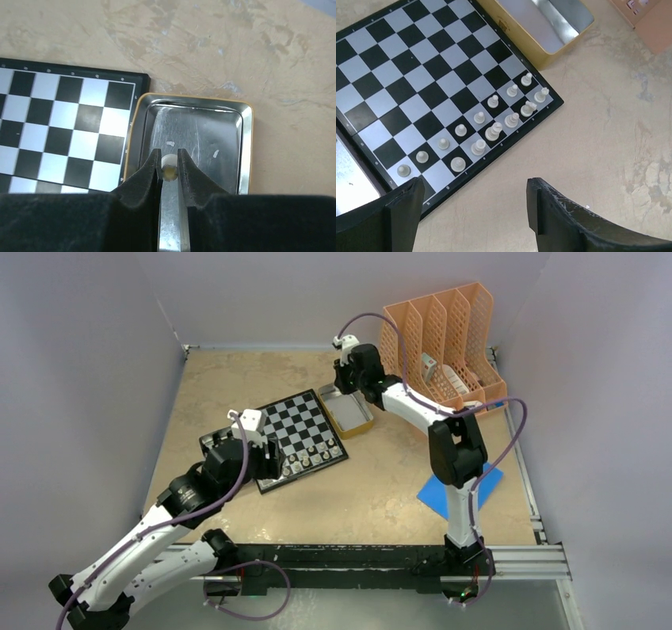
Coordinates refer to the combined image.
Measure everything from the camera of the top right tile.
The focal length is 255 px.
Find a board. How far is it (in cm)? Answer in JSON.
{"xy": [415, 72], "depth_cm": 36.5}
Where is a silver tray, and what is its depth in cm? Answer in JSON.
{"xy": [341, 191], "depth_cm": 32.7}
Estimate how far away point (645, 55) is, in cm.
46.7
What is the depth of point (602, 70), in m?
0.443
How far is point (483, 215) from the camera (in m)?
0.353
